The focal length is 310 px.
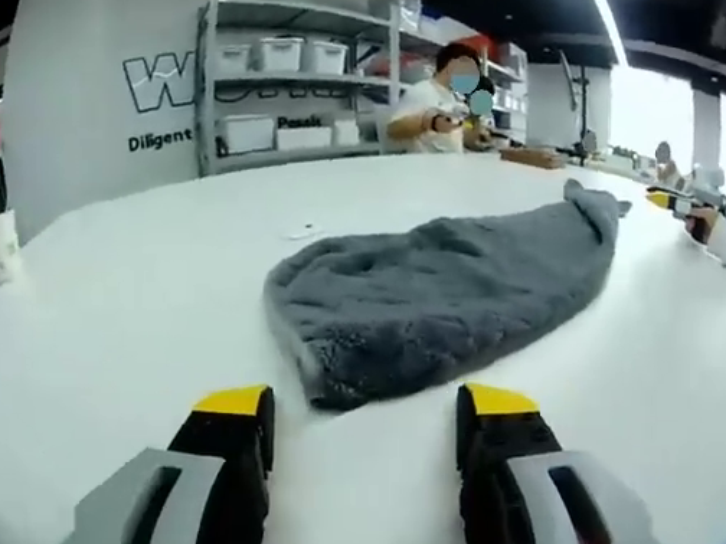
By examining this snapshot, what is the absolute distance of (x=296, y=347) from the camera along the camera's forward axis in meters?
0.134

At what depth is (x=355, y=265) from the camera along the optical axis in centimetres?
20.1

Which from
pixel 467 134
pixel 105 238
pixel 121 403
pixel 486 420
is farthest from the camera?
pixel 467 134

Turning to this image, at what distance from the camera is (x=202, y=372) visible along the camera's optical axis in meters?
0.136

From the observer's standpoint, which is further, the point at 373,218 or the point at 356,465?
the point at 373,218

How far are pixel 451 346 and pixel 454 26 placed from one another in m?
4.920

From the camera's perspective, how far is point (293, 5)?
1.479m

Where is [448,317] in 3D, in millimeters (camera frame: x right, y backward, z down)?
(42, -147, 23)

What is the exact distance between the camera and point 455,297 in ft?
0.577

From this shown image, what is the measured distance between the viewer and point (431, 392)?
5.11 inches

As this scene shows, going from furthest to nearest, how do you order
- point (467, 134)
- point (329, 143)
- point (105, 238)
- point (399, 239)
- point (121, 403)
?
point (329, 143) > point (467, 134) > point (105, 238) > point (399, 239) > point (121, 403)

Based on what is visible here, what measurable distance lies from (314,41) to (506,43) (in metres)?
3.709

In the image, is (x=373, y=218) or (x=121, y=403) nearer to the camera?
(x=121, y=403)

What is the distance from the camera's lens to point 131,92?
149.9cm

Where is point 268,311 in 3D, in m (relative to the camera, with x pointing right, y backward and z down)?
(-0.060, -0.188, 0.026)

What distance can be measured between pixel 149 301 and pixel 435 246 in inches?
8.78

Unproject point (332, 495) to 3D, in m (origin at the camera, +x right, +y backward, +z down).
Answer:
(-0.011, -0.085, 0.078)

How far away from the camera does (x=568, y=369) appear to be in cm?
13.1

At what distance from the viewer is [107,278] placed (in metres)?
0.217

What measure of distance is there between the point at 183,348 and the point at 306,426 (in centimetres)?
8.9

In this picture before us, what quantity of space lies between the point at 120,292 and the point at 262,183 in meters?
0.452

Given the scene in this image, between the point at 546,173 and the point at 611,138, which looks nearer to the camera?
the point at 546,173

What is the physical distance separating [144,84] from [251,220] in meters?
2.338
